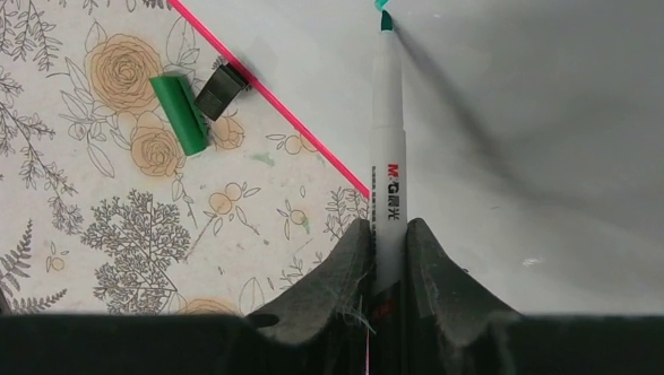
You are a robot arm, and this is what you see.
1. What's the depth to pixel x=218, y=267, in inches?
11.1 inches
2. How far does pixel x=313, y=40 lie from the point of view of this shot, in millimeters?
221 millimeters
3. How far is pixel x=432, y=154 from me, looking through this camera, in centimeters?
24.6 centimeters
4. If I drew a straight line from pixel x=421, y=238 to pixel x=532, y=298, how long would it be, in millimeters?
175 millimeters
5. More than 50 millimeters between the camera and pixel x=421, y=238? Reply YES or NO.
YES
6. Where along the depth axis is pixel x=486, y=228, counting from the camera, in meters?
0.255 meters
